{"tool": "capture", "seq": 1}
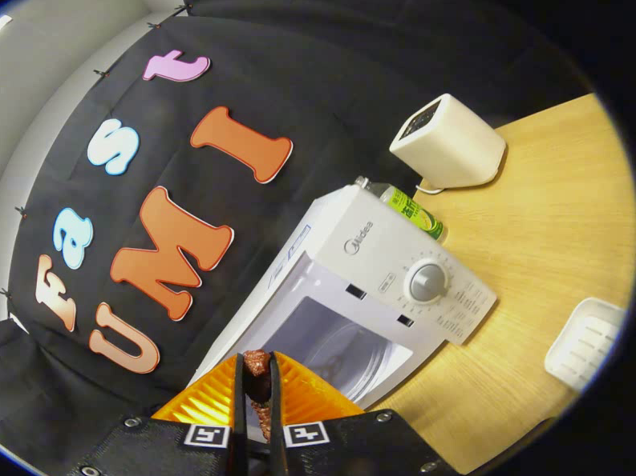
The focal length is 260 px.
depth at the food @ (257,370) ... 4 inches
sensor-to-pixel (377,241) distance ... 8 inches
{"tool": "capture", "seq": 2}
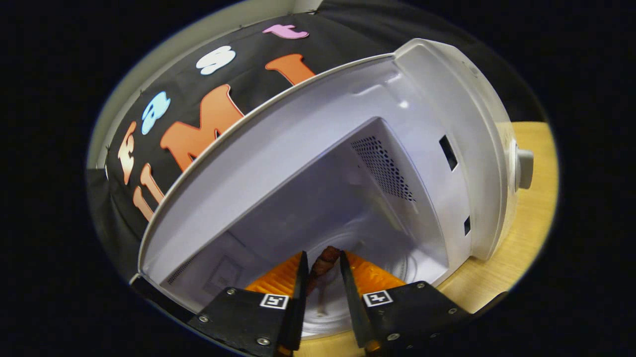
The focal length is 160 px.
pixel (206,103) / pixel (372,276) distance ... 26 inches
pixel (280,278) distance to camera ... 3 inches
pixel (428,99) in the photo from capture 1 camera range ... 28 inches
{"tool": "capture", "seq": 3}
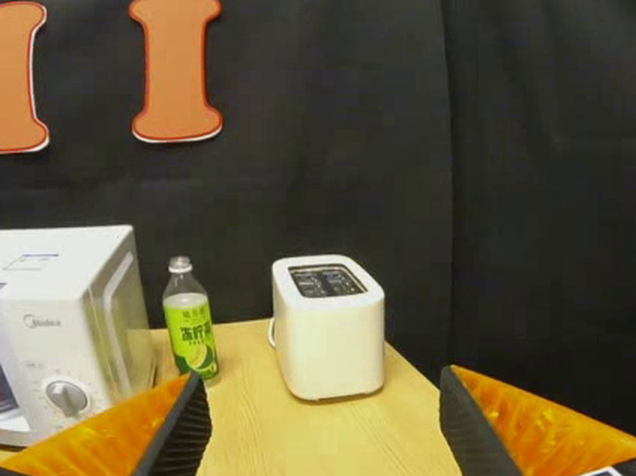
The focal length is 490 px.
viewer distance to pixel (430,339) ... 41 inches
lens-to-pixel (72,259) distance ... 17 inches
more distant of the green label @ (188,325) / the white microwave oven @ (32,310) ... the green label
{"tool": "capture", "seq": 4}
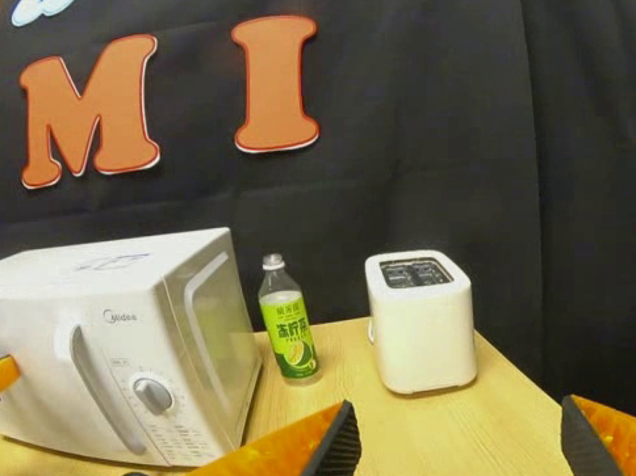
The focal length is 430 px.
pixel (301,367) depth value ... 22 inches
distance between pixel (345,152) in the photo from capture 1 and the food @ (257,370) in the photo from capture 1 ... 27 inches
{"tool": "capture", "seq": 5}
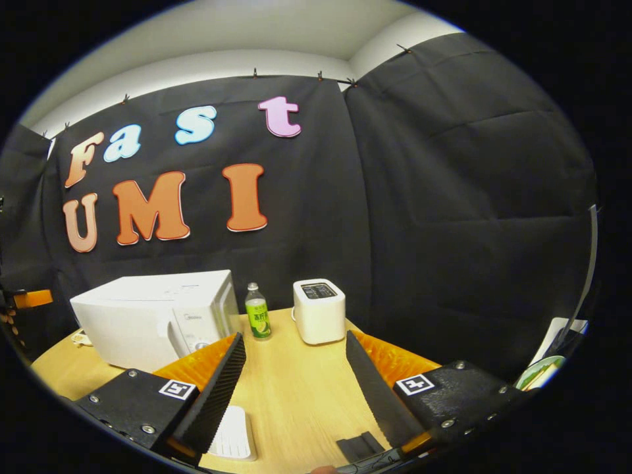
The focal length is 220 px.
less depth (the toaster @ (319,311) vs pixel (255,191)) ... the toaster @ (319,311)
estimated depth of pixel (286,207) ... 34 inches
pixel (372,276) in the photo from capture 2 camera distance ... 3 inches
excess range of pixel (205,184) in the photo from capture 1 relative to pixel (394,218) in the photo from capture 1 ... 18 inches
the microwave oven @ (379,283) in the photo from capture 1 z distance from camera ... 8 inches
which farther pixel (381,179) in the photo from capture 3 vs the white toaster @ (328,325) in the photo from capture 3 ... pixel (381,179) in the photo from capture 3
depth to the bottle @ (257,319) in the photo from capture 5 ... 21 inches
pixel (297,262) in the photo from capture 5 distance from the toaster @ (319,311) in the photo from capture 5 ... 15 inches
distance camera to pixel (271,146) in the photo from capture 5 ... 33 inches
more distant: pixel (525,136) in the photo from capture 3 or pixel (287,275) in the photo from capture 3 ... pixel (525,136) in the photo from capture 3
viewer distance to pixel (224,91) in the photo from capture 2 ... 16 inches
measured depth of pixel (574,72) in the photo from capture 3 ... 27 inches
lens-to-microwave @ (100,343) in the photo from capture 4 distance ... 13 inches
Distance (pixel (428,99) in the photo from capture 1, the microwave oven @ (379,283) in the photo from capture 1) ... 32 inches
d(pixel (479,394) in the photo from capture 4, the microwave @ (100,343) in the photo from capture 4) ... 16 inches
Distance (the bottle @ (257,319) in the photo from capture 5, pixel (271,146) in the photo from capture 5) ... 31 inches
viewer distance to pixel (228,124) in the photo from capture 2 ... 17 inches
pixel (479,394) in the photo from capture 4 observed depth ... 17 inches
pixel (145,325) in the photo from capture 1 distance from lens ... 26 inches
